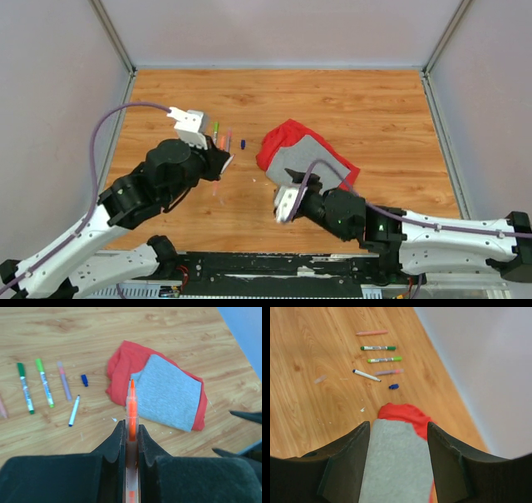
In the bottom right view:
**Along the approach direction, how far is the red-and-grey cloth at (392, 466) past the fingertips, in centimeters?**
About 4.2 centimeters, forward only.

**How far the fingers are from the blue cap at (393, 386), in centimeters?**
Estimated at 34.7 centimeters.

